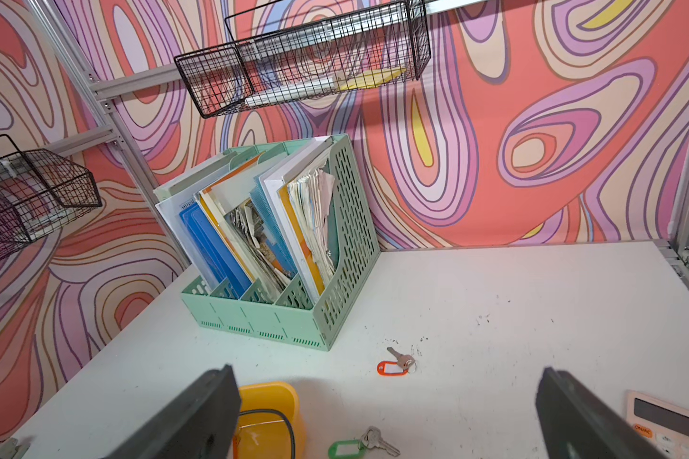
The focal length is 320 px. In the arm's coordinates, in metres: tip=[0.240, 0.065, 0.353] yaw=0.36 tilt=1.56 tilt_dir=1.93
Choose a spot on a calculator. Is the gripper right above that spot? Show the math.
Calculator: pixel (677, 432)
Going straight down, the gripper lands: below the picture
Offset right in the picture ≈ 0.250 m
Offset up in the picture ≈ 0.143 m
Picture right, in the arm's axes = (cos(yaw), sin(yaw)) = (cos(0.36), sin(0.36)) = (0.936, 0.352)
Picture up, in the arm's axes = (-sin(yaw), cos(yaw)) = (-0.352, 0.936)
Move = offset right * picture right + offset up * picture up = 0.250 * (0.936, 0.352) + 0.143 * (-0.352, 0.936) = (0.184, 0.222) m
New position = tip + move = (0.240, 0.065) + (0.184, 0.222) = (0.424, 0.287) m
Length of the move = sqrt(0.184^2 + 0.222^2) = 0.288 m
Lined up (within 0.02 m)? 0.288 >= 0.02, so no
